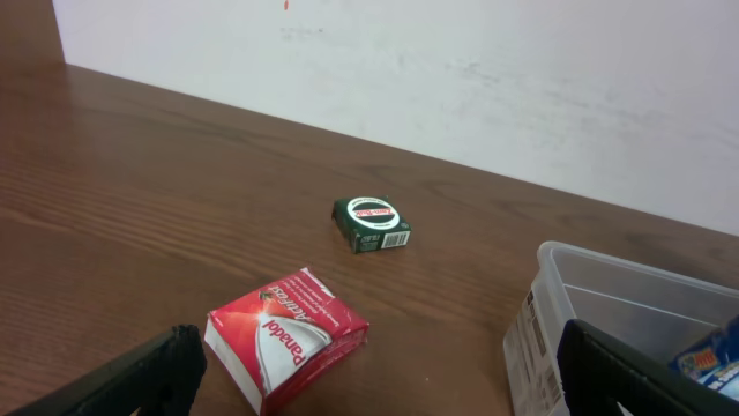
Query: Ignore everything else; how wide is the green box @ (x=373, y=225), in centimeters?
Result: Something like 6.7 cm.
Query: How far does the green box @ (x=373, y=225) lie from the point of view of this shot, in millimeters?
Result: 375 mm or so.
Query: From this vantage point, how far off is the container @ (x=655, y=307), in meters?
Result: 0.293 m.
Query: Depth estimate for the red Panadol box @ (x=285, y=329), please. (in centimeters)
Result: The depth is 24.1 cm.
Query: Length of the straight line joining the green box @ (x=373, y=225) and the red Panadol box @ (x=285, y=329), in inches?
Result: Somewhere around 6.2 in.
